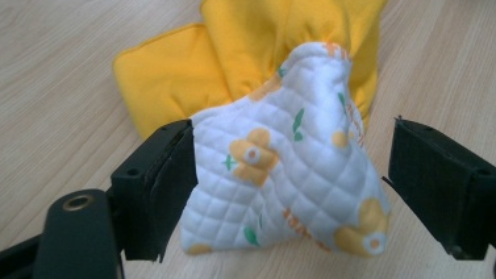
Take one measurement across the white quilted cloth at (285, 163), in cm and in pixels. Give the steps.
Real span ≈ 8.3 cm
Endpoints: (285, 238), (287, 60)
Span in the image = √((287 - 285)² + (238 - 60)²) = 178 px
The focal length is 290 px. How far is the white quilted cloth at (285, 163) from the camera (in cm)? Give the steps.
Depth = focal length × real span / span in the image = 290 × 8.3 / 178 = 13.5 cm
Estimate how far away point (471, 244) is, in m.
0.071
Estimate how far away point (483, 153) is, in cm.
18.5
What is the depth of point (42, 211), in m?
0.175
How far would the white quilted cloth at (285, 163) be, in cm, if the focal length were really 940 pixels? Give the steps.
Depth = focal length × real span / span in the image = 940 × 8.3 / 178 = 43.8 cm
